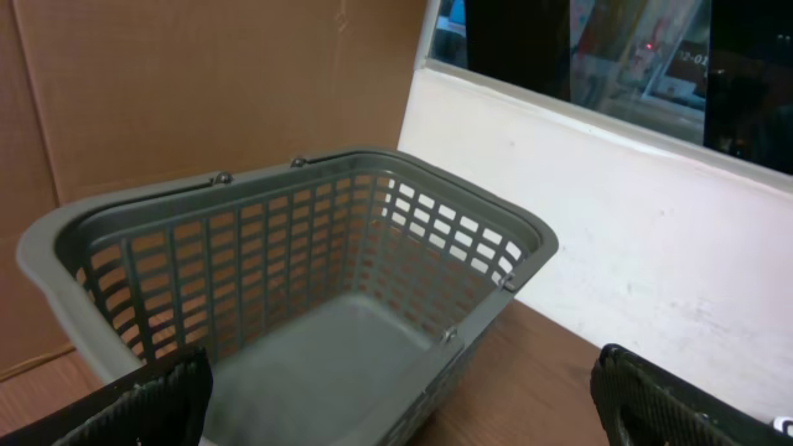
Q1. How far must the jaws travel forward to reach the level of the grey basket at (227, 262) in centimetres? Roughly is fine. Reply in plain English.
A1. Close to 31 centimetres.

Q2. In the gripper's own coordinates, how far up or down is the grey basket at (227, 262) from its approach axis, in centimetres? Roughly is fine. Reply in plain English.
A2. Move 16 centimetres down.

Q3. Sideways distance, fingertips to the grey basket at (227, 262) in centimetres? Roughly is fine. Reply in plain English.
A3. Roughly 19 centimetres to the left.

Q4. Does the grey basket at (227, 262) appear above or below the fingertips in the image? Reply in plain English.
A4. The grey basket at (227, 262) appears above the fingertips in the image.

